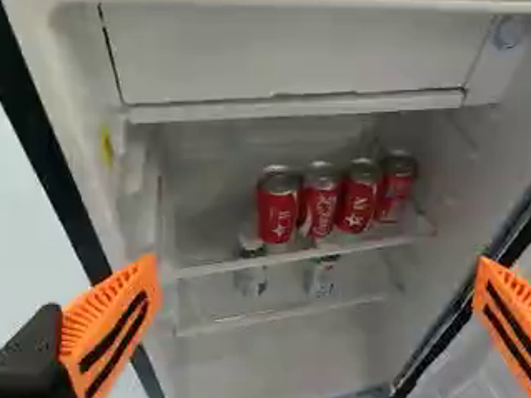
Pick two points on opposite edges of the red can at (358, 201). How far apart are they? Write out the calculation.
Physical size ~ 11.0 cm
Endpoints: (353, 233), (365, 159)
Size in pixels = sqrt((365 - 353)**2 + (233 - 159)**2) = 75 px
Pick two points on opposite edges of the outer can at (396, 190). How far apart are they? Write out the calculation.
Physical size ~ 10.7 cm
Endpoints: (392, 221), (401, 152)
Size in pixels = sqrt((401 - 392)**2 + (221 - 152)**2) = 70 px
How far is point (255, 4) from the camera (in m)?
0.220
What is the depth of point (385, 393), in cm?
81.1
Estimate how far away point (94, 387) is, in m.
0.128
